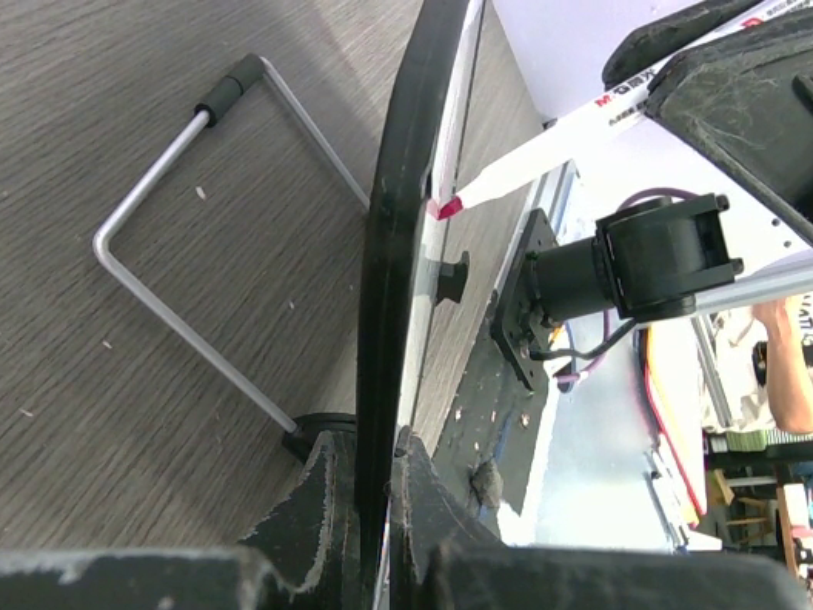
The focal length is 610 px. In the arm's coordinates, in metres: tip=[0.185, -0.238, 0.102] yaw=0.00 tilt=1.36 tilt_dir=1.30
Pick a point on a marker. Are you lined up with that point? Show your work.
Marker: at (599, 122)
Spot straight below the gripper: (155, 487)
Gap right in the picture: about 0.007 m
Gap up in the picture: about 0.069 m
Picture right, in the arm's axes = (cos(yaw), sin(yaw)) = (cos(0.00), sin(0.00)) = (1.000, 0.000)
Picture up, in the arm's axes = (-sin(yaw), cos(yaw)) = (0.000, 1.000)
Move = gap right * picture right + gap up * picture up = 0.007 * (1.000, 0.000) + 0.069 * (0.000, 1.000) = (0.007, 0.069) m
Target = tip + move = (0.185, -0.238) + (0.007, 0.069) = (0.192, -0.169) m
Length of the move = sqrt(0.007^2 + 0.069^2) = 0.069 m
Lined up (within 0.02 m)? 0.069 >= 0.02, so no
